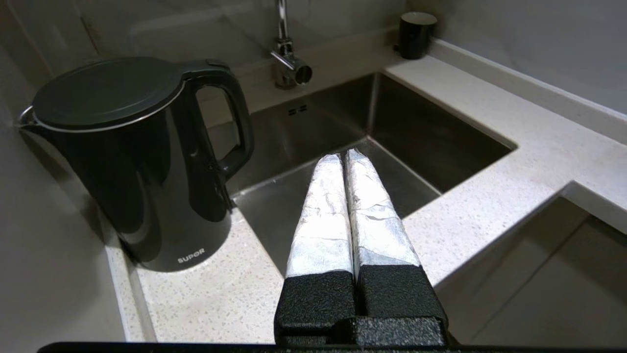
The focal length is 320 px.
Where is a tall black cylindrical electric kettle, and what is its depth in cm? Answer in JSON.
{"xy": [114, 112], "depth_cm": 26.5}
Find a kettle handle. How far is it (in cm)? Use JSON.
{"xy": [205, 72], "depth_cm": 32.3}
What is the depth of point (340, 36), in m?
0.81
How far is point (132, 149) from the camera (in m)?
0.28
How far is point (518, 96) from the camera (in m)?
0.71
